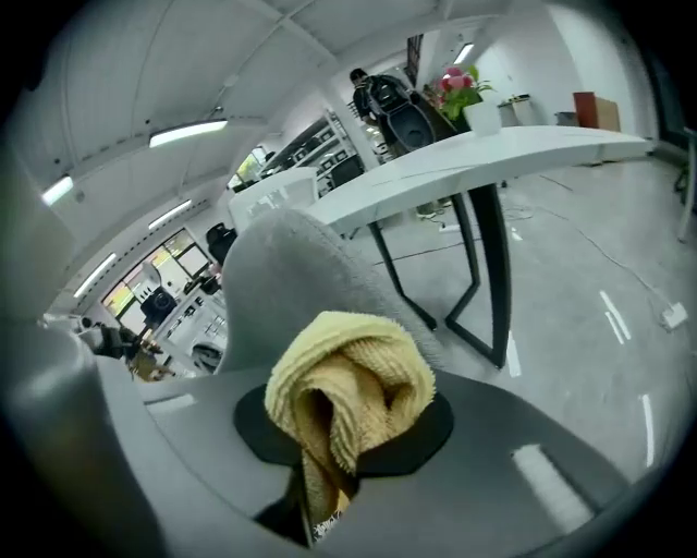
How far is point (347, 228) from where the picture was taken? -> 0.15m
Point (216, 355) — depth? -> 1.22m
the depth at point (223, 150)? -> 2.67m
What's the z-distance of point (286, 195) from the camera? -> 0.48m
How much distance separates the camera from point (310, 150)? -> 2.48m
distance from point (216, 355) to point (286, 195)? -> 1.67m
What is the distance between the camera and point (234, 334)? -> 0.27m
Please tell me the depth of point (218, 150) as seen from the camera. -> 2.51m
